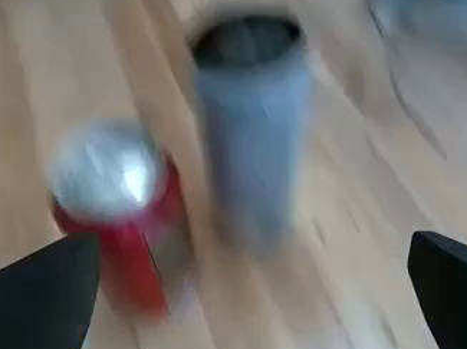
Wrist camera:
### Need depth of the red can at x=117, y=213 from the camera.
approximately 20.9 centimetres

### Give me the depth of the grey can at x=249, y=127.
approximately 22.1 centimetres

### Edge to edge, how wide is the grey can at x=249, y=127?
approximately 5.1 centimetres

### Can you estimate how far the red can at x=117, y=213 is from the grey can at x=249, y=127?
approximately 7.3 centimetres

